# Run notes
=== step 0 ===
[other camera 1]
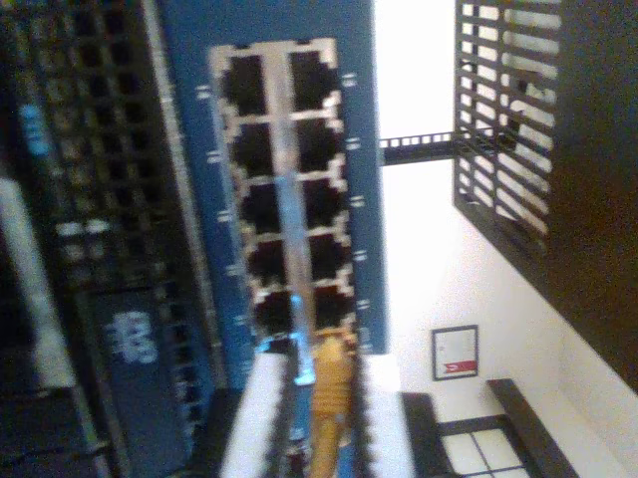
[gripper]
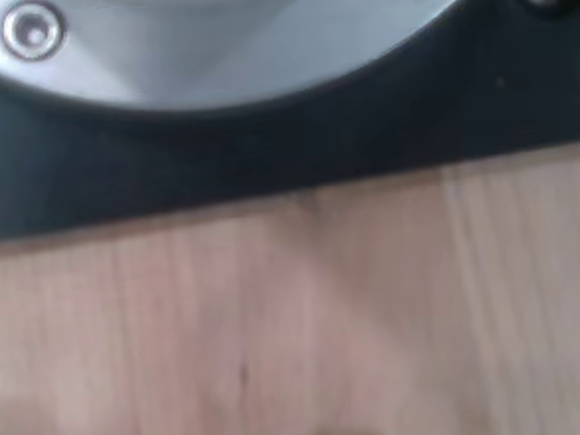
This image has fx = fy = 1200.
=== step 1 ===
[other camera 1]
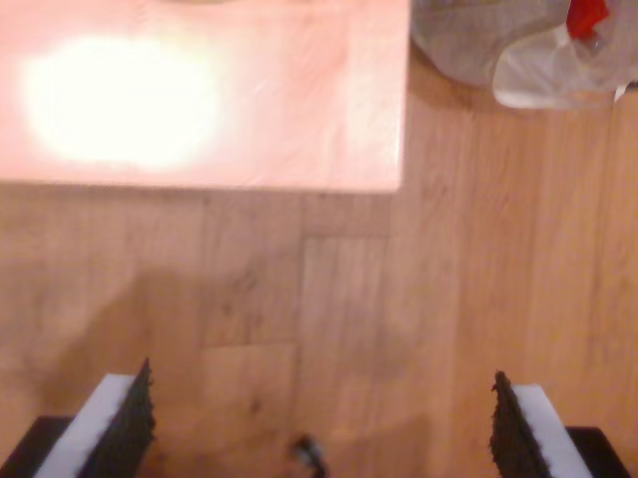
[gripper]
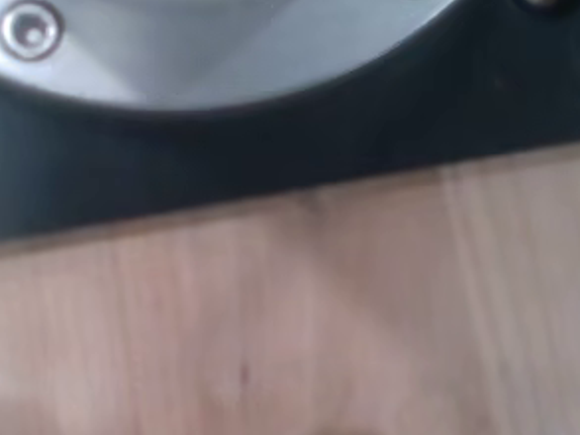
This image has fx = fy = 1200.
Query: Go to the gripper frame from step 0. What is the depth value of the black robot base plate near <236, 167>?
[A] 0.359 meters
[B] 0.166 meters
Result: [B]
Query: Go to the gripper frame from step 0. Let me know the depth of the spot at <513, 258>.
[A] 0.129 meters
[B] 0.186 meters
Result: [B]
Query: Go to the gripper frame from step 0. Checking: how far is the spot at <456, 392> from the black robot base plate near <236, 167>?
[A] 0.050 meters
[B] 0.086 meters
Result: [A]
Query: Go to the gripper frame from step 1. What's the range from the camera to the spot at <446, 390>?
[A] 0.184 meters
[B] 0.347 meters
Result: [A]
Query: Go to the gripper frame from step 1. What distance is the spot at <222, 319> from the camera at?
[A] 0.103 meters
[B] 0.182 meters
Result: [B]
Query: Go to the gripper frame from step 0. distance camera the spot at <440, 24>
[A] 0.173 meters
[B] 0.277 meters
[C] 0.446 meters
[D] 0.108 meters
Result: [A]
